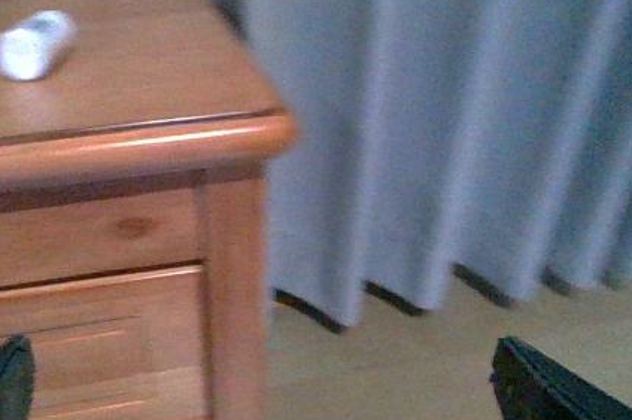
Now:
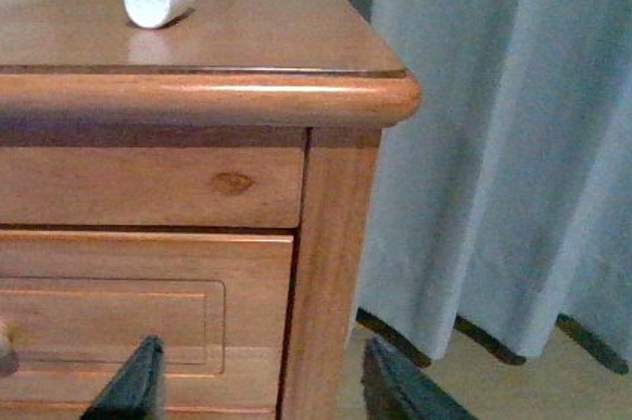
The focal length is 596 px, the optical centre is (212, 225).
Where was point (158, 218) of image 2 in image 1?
[67, 270]
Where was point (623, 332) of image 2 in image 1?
[504, 271]
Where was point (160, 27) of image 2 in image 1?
[40, 78]
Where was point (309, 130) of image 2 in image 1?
[200, 170]
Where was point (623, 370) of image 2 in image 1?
[506, 303]
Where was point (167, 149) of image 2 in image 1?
[65, 207]
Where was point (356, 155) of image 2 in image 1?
[248, 186]
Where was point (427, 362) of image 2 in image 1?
[342, 329]
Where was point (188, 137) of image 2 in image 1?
[84, 193]
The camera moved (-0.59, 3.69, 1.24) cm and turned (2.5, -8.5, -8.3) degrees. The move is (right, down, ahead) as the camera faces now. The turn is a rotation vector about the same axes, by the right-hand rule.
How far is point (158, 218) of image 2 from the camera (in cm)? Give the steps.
In image 1: (67, 270)
Lens distortion: small
With the camera's turn undone = (67, 270) rotated by (-2.5, 8.5, 8.3) degrees = (151, 280)
Disparity in y = 280 - 218 = 62 px
Pixels from centre = 280 - 225 = 55 px
Depth = (focal length · move down - pixels from centre · move ahead) / disparity = (596 · 3.69 - 55 · 1.24) / 62 = (2199.24 - 68.2) / 62 = 2131.04 / 62 = 34.4 cm
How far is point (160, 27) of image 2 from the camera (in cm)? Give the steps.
In image 1: (40, 78)
Lens distortion: small
With the camera's turn undone = (40, 78) rotated by (-2.5, 8.5, 8.3) degrees = (153, 93)
Disparity in y = 93 - 27 = 66 px
Pixels from centre = 93 - 225 = -132 px
Depth = (focal length · move down - pixels from centre · move ahead) / disparity = (596 · 3.69 - (-132) · 1.24) / 66 = (2199.24 - (-163.68)) / 66 = 2362.92 / 66 = 35.8 cm
